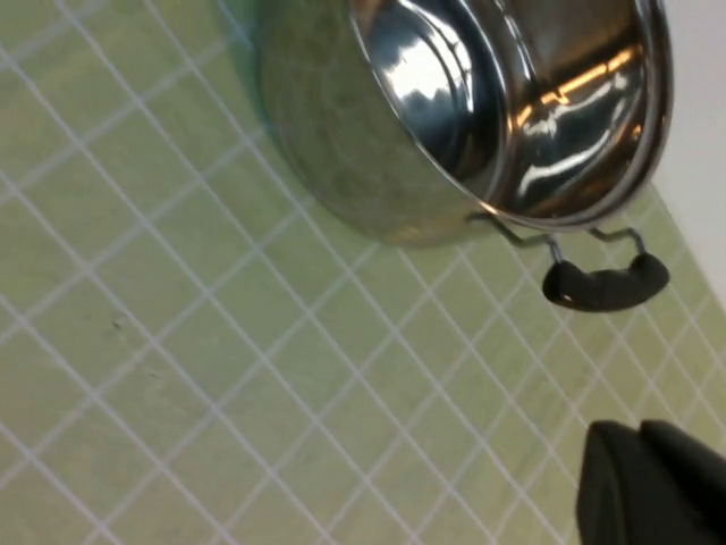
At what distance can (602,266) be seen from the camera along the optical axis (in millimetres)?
564

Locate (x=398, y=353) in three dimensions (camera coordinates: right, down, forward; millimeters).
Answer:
(25, 43, 447)

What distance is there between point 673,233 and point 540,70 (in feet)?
0.79

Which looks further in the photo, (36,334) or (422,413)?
(422,413)

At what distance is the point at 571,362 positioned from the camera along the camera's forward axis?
52.8 centimetres

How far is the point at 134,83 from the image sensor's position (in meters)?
0.38

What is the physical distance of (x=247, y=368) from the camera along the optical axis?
0.39 meters

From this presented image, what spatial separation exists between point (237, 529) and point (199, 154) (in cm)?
20.9

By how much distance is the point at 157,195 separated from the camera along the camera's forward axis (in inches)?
14.84

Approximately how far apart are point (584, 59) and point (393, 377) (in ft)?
0.78

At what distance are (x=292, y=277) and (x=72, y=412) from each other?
14.1cm

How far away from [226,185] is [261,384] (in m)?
0.12

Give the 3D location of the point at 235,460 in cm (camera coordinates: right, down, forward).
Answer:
(-6.9, 9.6, 38.2)

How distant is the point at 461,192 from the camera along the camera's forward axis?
13.00 inches

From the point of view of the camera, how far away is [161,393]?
1.202ft

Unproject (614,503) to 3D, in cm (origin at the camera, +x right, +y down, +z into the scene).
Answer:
(3.6, 3.1, 9.9)

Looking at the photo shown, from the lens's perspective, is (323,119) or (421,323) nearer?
(323,119)

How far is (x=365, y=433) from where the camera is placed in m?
0.43

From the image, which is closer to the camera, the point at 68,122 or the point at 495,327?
the point at 68,122

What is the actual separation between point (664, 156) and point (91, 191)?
462 mm

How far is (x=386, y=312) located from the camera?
44.6 cm
